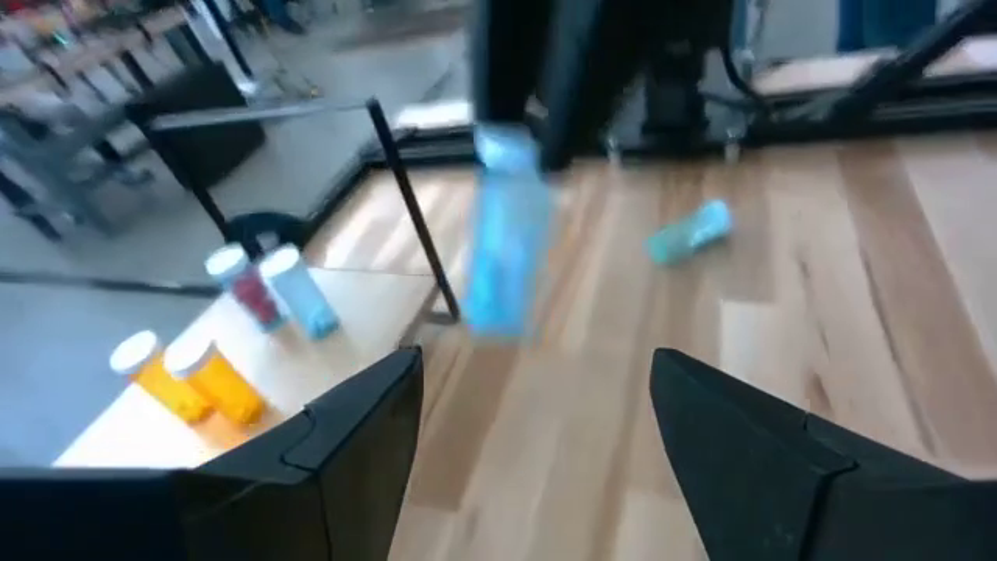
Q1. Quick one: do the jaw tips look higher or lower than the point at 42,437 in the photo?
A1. higher

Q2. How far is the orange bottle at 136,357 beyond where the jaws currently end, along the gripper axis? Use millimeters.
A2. 154 millimeters

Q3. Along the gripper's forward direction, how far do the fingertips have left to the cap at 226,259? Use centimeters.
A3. 22.8 centimeters

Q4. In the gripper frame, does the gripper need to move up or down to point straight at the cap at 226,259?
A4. down

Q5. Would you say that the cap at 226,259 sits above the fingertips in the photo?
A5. yes

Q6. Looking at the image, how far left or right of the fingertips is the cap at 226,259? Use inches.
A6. 7.8 inches to the left

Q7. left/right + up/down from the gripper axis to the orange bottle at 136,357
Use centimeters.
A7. 21.7 centimeters to the left, 8.0 centimeters down

